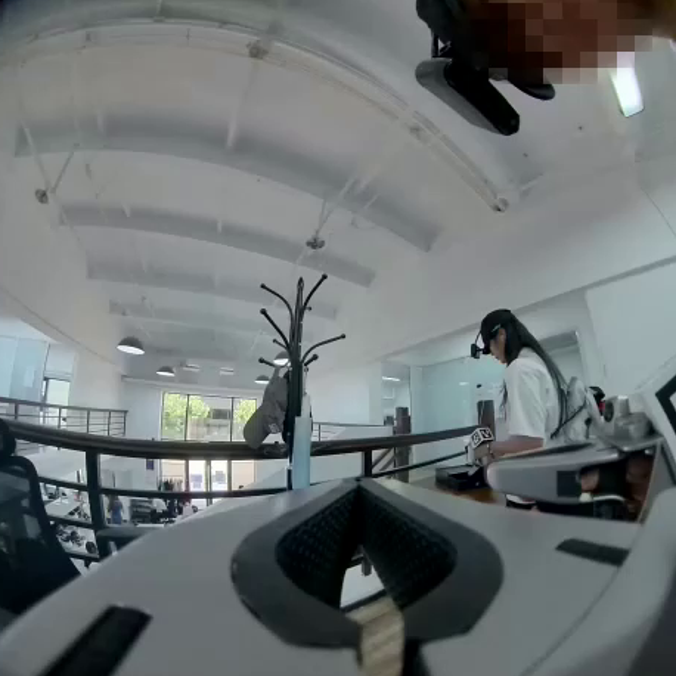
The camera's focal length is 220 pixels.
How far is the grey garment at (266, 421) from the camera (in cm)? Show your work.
Real size ≈ 26.2 cm
Edges: (252, 447), (287, 384)
Size in pixels = √((287 − 252)² + (447 − 384)²) = 72 px
Distance = focal length × real size ÷ size in pixels = 220 × 26.2 ÷ 72 = 80.1 cm
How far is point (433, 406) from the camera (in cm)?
481.0
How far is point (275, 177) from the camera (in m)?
1.905
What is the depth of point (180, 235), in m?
2.504
